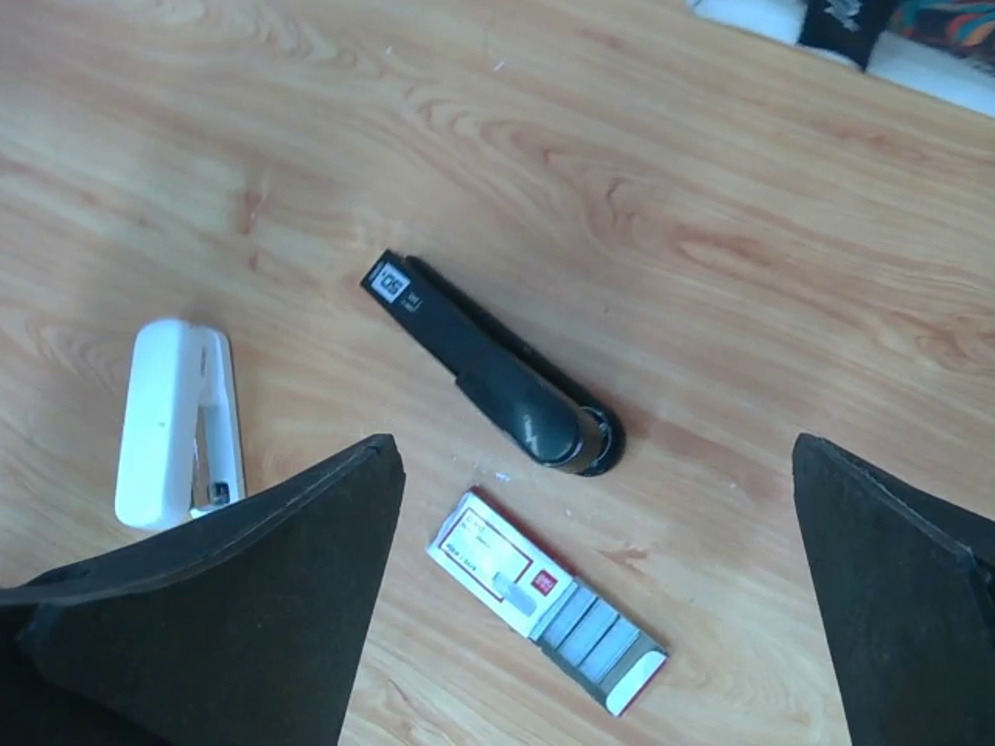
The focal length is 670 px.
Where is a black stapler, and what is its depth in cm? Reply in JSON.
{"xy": [541, 407], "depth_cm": 27.3}
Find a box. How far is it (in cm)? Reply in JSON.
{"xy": [551, 606], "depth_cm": 32.4}
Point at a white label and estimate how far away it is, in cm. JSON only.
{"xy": [391, 283], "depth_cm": 31.8}
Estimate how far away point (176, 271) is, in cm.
37.7
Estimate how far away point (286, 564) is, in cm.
9.5
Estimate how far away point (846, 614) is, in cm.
11.4
